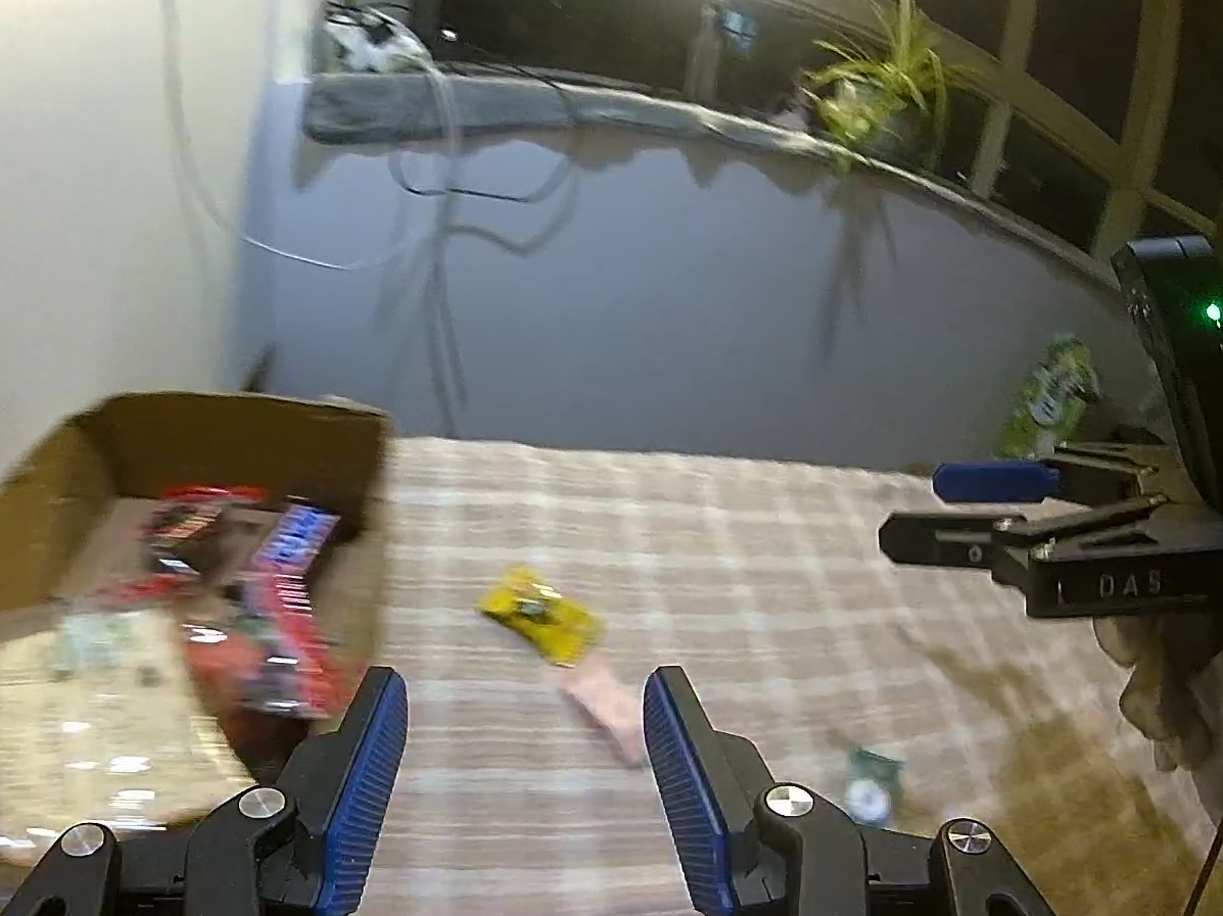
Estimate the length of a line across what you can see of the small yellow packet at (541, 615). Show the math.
True size ≈ 4.7 cm
Edge pixels: (500, 585), (586, 649)
Apparent size = √((586 - 500)² + (649 - 585)²) = 107 px
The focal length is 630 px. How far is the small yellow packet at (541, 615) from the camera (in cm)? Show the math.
Depth = focal length × true size / apparent size = 630 × 4.7 / 107 = 27.7 cm
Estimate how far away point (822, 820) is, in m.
0.069
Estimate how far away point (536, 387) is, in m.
0.785
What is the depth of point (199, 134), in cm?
40.1
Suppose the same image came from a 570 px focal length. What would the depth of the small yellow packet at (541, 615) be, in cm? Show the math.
Depth = focal length × true size / apparent size = 570 × 4.7 / 107 = 25.0 cm
